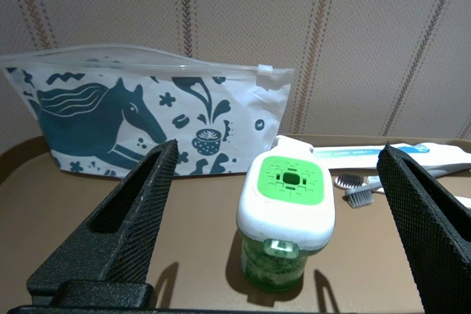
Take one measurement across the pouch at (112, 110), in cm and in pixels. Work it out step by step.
Real size ~ 22.8 cm
Endpoints: (21, 99), (278, 130)
Apparent size = sqrt((278 - 21)**2 + (130 - 99)**2) = 259 px
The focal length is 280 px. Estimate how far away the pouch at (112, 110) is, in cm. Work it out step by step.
Distance from the camera = focal length * real size / apparent size = 280 * 22.8 / 259 = 24.6 cm
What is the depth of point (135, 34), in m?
0.264
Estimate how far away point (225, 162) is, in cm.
26.9
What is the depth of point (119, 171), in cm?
25.5
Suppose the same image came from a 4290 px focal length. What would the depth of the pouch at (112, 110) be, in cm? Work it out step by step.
Distance from the camera = focal length * real size / apparent size = 4290 * 22.8 / 259 = 377.7 cm
